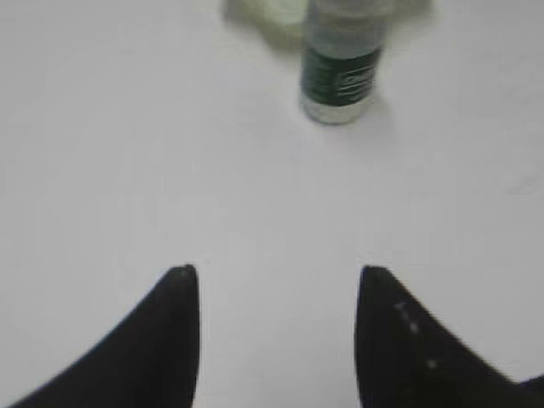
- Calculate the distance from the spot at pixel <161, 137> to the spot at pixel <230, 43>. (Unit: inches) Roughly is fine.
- ~5 inches
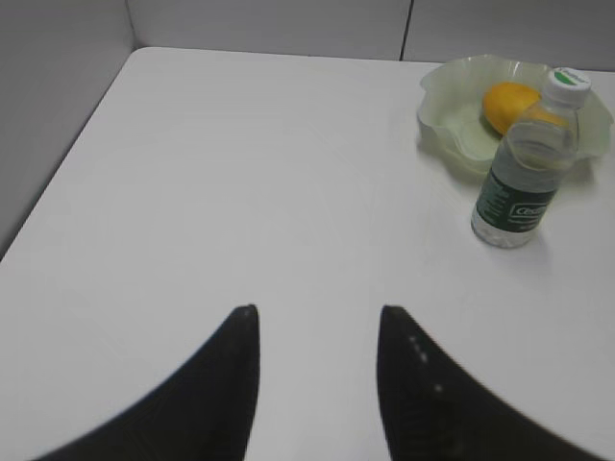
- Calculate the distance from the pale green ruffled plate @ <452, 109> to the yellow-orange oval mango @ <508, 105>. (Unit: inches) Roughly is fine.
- ~3 inches
